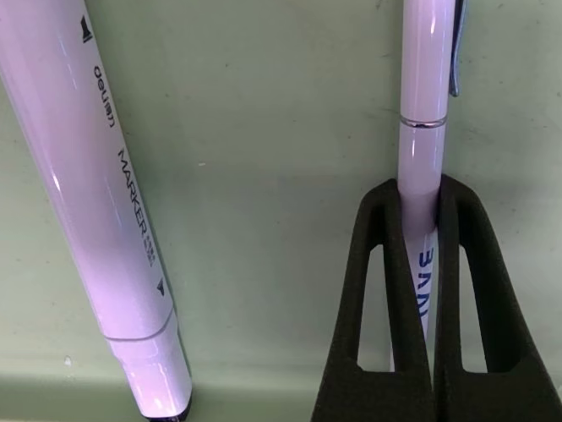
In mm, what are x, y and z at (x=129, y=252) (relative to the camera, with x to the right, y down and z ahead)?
(-33, 9, 127)

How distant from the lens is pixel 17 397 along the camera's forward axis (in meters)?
0.179

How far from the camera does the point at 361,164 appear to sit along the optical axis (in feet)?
0.391

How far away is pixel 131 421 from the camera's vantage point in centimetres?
16.9

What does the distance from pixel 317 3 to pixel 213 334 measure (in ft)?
0.309

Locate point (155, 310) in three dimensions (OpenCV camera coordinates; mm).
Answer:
(-30, 24, 138)

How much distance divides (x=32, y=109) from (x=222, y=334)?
7.7 centimetres

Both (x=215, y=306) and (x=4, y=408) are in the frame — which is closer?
(x=215, y=306)

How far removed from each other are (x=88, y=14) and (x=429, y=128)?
0.221 feet

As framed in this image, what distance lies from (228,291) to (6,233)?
56 millimetres

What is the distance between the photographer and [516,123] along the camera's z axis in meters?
0.107

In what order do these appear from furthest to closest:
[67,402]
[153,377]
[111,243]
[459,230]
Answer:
[67,402], [153,377], [111,243], [459,230]

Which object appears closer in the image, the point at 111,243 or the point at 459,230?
the point at 459,230

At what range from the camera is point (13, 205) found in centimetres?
14.2

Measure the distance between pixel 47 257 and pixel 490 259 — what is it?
111mm

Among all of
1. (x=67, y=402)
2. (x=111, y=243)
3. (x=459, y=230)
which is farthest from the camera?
(x=67, y=402)

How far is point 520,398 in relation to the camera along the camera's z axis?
0.069m

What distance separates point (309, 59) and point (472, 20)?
32 millimetres

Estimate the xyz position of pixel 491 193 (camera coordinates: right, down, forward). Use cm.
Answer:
(4.7, -0.4, 11.7)

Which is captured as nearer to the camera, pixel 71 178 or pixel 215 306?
pixel 71 178

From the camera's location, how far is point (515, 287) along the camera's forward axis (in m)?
0.130

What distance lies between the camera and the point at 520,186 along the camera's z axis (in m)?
0.115

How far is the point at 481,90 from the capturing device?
105mm
